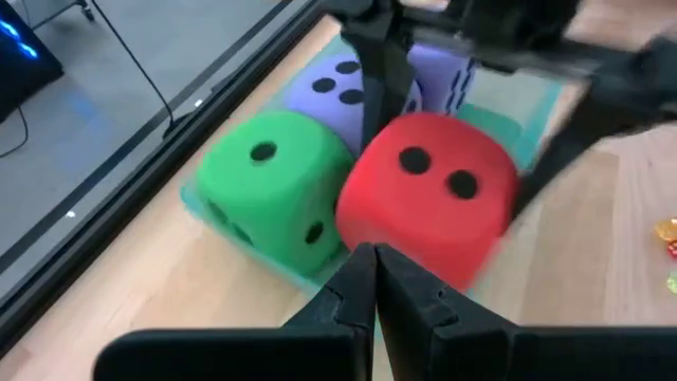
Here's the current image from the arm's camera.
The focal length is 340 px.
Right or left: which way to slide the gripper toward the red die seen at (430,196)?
Right.
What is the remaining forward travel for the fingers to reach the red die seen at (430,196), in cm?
5 cm.
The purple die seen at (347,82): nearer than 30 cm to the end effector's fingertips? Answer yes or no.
Yes.
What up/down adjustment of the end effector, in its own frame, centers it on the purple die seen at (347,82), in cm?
Up 5 cm.
